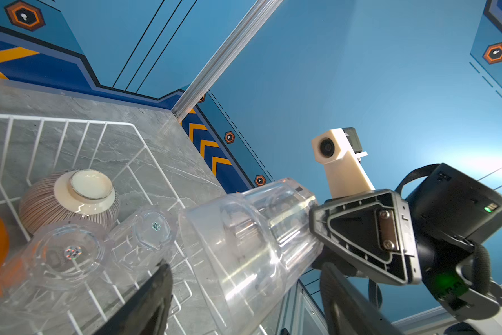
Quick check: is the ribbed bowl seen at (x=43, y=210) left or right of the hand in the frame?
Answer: Left
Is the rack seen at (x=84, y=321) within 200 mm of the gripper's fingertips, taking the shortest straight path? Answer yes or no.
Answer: No
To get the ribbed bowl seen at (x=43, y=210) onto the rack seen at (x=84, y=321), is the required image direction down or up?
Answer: Down
